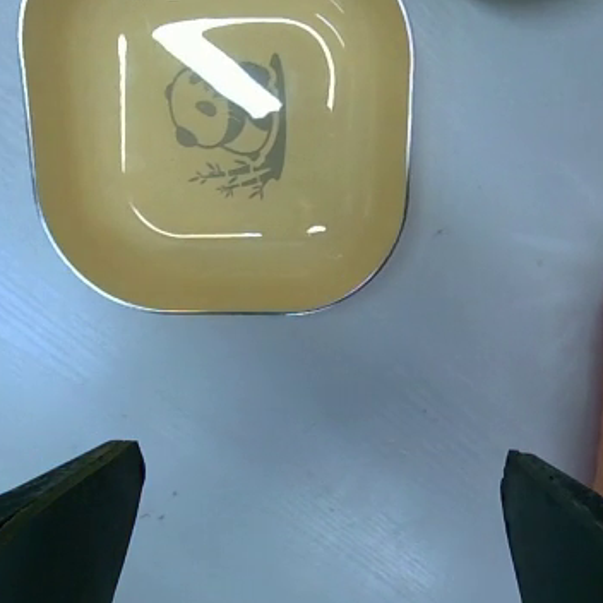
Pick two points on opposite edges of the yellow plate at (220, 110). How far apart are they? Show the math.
Physical span ≈ 14.9 cm
Edge pixels: (31, 141), (408, 141)
Apparent span = 408 - 31 = 377 px
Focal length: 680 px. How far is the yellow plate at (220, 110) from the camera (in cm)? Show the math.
Distance = focal length × physical span / apparent span = 680 × 14.9 / 377 = 26.9 cm
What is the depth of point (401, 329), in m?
0.318
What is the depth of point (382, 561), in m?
0.362
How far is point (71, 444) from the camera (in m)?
0.326
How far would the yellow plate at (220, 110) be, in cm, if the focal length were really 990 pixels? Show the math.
Distance = focal length × physical span / apparent span = 990 × 14.9 / 377 = 39.1 cm
